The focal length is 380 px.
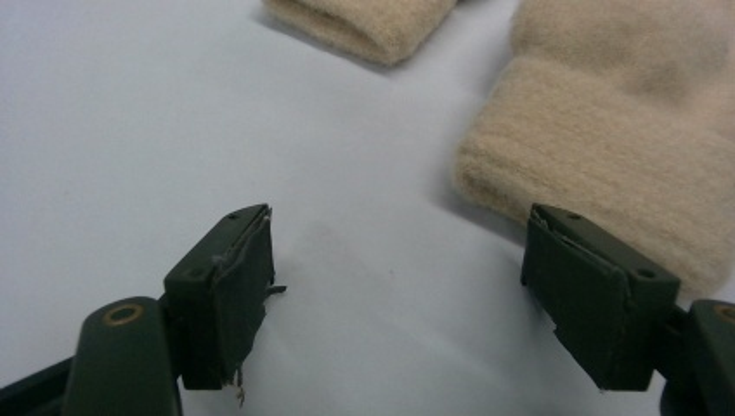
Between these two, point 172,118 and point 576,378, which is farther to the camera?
point 172,118

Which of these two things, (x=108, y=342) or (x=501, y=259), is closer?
(x=108, y=342)

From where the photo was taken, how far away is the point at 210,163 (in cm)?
12.6

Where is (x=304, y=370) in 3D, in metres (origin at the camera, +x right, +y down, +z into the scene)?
(-0.016, 0.041, 0.094)

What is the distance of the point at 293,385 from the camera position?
92 millimetres

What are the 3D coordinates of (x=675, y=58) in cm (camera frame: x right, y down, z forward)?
(9.5, -4.6, 11.6)

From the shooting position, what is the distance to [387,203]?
118mm

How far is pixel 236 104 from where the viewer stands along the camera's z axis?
0.139 m

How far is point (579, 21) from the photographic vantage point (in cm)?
11.6

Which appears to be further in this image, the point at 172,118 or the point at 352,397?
the point at 172,118

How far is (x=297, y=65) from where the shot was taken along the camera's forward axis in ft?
0.490

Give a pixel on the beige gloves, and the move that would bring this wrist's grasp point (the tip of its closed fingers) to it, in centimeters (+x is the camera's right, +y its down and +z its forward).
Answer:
(605, 163), offset (5.6, -1.8, -1.1)

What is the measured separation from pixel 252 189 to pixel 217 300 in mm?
65

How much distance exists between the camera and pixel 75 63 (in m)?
0.151

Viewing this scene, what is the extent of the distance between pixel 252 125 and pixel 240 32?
2.12 inches

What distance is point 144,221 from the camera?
11.5cm

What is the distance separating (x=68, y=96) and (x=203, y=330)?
13.5 cm

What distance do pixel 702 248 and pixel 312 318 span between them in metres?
0.099
